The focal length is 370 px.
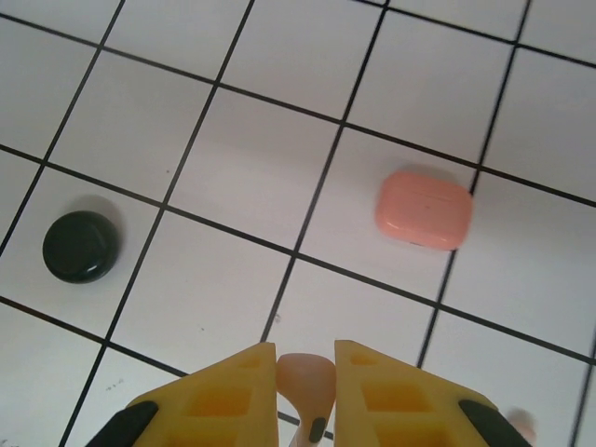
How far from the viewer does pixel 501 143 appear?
0.840 ft

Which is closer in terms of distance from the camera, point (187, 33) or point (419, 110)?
point (419, 110)

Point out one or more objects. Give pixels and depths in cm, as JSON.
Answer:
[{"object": "pale pink earbud", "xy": [305, 382], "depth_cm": 9.1}, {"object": "closed coral case", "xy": [424, 208], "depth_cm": 23.2}, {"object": "round dark case", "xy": [81, 245], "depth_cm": 24.1}]

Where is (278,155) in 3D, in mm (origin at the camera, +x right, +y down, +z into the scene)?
(-13, -52, 263)

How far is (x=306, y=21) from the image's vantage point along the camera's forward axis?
0.280m

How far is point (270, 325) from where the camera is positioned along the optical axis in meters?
0.243

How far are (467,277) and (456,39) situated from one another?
17.6 centimetres

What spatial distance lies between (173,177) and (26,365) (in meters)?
0.161

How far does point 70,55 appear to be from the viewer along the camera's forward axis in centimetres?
28.6

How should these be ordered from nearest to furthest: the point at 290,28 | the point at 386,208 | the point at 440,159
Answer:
the point at 386,208 → the point at 440,159 → the point at 290,28

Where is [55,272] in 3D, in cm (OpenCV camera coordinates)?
(-15.9, 3.0, 23.9)

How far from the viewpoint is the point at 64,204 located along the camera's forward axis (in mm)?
265

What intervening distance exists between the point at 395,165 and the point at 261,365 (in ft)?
0.684

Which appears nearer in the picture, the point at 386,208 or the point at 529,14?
the point at 386,208

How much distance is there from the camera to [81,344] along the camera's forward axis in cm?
24.7

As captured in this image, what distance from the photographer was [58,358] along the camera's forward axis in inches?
9.71

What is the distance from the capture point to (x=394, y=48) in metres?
0.272

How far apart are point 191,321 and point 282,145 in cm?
13.7
